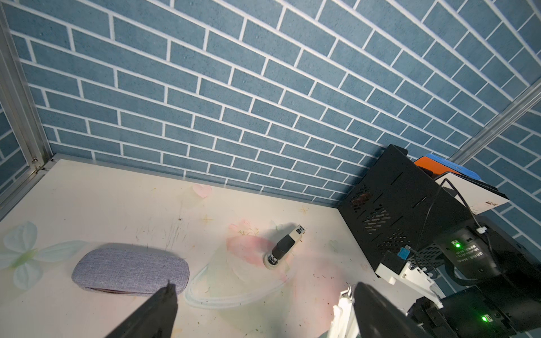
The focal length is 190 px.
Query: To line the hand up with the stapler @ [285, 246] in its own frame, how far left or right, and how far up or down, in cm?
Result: 4.7 right, 22.5 down
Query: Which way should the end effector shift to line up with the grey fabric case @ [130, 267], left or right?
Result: left
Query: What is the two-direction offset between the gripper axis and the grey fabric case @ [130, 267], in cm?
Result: 21.6 left, 16.6 down
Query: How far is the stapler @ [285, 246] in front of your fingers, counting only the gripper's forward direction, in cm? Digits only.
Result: 25.4
